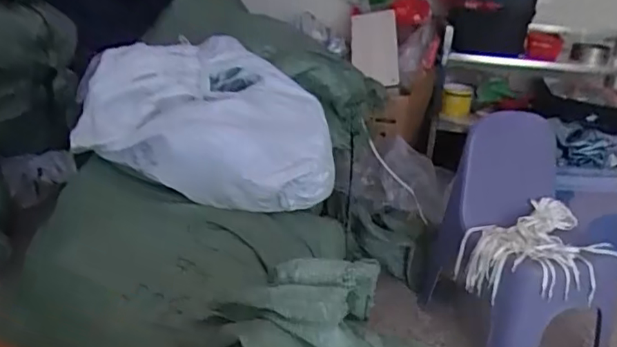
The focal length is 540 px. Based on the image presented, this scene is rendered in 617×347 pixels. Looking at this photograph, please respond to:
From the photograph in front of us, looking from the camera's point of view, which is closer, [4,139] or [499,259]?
[499,259]

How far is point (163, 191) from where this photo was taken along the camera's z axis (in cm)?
122.9

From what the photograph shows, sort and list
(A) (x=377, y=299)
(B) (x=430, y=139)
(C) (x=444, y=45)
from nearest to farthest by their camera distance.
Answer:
(A) (x=377, y=299), (C) (x=444, y=45), (B) (x=430, y=139)

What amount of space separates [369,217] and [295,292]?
1.132 meters

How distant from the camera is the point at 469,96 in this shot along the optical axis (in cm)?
195.8

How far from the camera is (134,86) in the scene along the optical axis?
1.283m

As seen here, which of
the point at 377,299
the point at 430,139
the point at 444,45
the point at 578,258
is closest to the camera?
the point at 578,258

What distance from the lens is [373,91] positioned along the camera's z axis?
1.717m

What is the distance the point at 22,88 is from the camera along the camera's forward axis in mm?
1561

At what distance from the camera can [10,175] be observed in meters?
1.829

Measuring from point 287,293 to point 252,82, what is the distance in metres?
0.755

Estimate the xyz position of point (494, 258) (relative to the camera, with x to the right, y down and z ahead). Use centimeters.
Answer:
(42.0, 19.3, 122.4)

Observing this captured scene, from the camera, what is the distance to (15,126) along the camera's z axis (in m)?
1.661

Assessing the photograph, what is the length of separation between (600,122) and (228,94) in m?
1.288

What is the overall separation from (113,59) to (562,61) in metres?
1.390

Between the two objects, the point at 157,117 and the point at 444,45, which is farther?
the point at 444,45

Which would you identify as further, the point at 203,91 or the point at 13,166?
the point at 13,166

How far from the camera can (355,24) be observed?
198.6 cm

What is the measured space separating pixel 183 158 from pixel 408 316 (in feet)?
2.522

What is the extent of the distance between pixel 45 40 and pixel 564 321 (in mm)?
1701

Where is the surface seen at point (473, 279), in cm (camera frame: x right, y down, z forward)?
(39.0, 25.1, 128.5)

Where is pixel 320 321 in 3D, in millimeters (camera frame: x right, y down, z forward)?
(14, 174, 641)

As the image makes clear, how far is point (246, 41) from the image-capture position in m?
1.578
